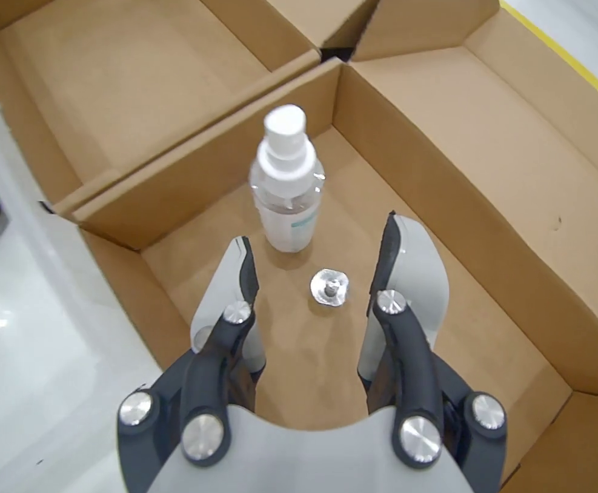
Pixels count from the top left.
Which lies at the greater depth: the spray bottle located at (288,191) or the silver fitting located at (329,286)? The silver fitting
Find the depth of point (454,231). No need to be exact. 9 in
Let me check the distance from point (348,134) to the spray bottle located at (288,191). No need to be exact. 6 in
